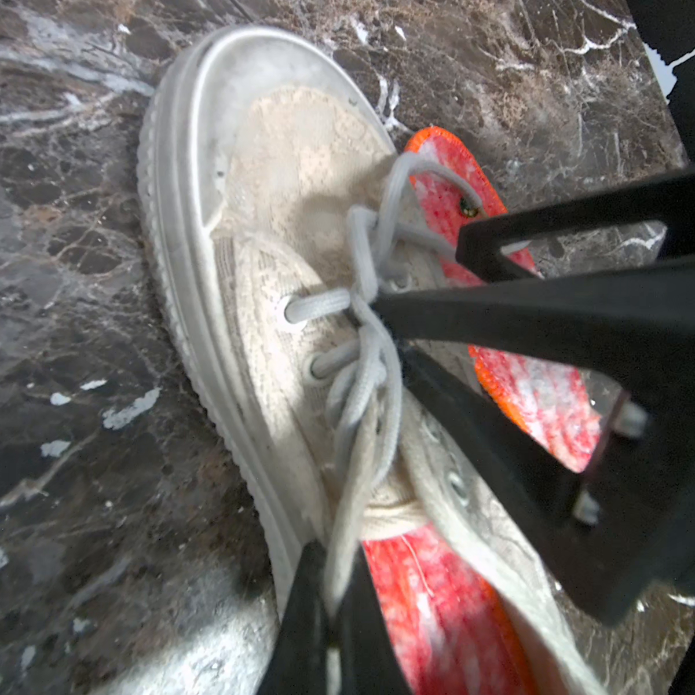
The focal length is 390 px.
Tell me how to nudge the arm so it's aiming right at the grey shoelace seen at (371, 361). A rough figure will do. Reply in plain English.
Answer:
In the wrist camera view, aligning the jaws with the grey shoelace seen at (371, 361) takes a move of 1 cm right and 4 cm up.
how much further does the gripper need to advance to be level with the grey shoelace seen at (371, 361)
A rough figure will do. Reply in plain English.
Answer:
The grey shoelace seen at (371, 361) lies ahead of the gripper tips, along the gripper axis, by 2 cm.
